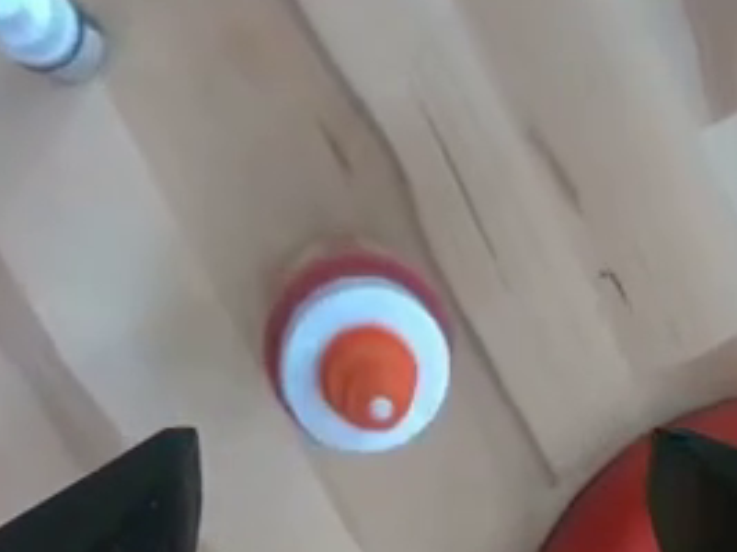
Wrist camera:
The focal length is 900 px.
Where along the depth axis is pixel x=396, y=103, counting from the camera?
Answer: Its depth is about 234 mm.
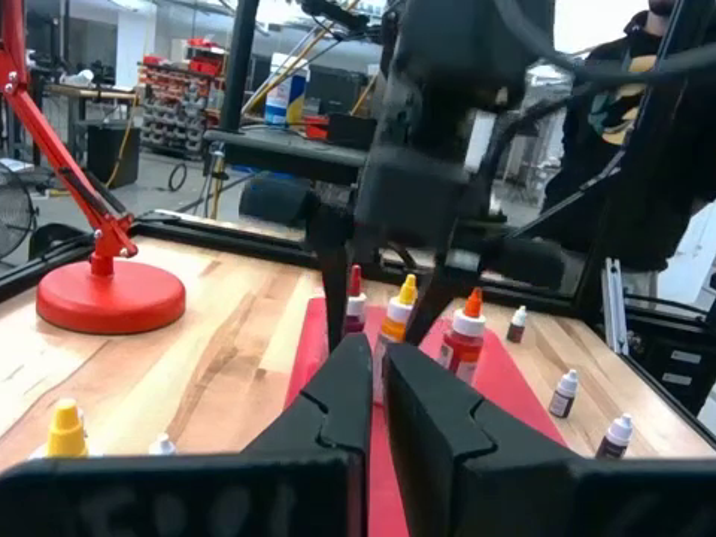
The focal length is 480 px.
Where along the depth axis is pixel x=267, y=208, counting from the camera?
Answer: Its depth is about 277 mm.
